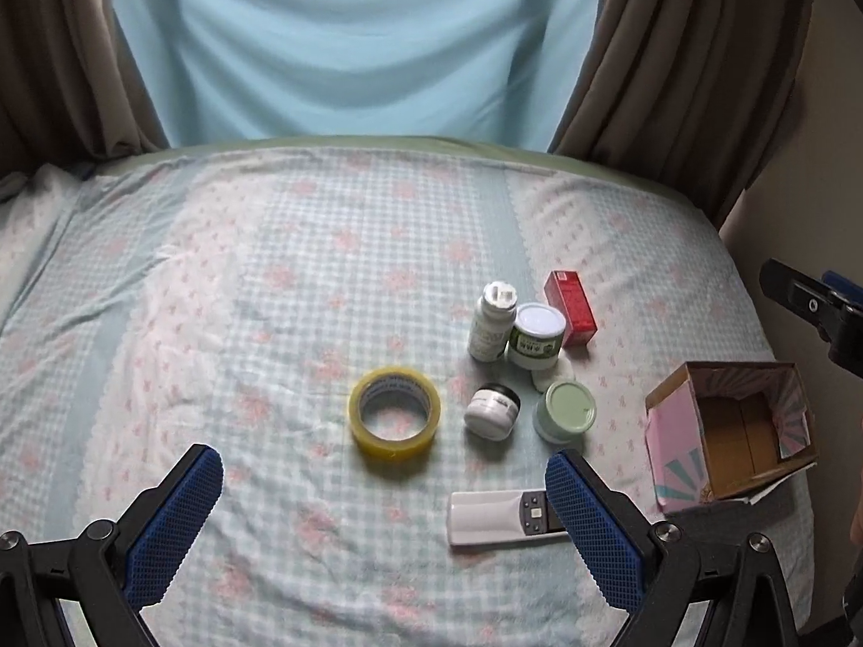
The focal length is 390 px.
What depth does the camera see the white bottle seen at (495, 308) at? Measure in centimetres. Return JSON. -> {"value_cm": 39.5}
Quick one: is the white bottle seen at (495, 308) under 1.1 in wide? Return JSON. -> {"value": false}
